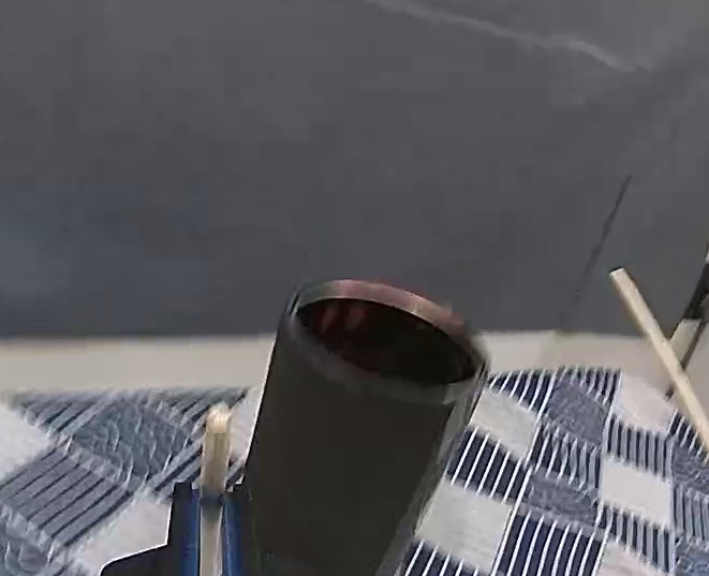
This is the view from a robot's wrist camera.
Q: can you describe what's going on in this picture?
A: a dark, round, open-topped container stands near a blue and white patterned cloth, with a plain grey surface behind it. a pale wooden stick is held upright in a black and blue gripper at the bottom, and another pale stick pokes in from the right.
Q: Looking at this photo, what's the depth of the dark cylindrical holder at (x=355, y=436)? Use mm.
A: 289
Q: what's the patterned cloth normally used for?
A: a cloth like that is usually used to cover and protect a table.
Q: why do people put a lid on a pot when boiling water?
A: it traps the heat so the water boils faster.
Q: is point (x=29, y=571) behind point (x=461, y=219) depth-wise
A: no
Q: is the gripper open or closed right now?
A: closed around a pale stick
Q: Is it the case that the grey backdrop at (x=165, y=92) is closer to the camera than point (x=311, y=468)?
A: no
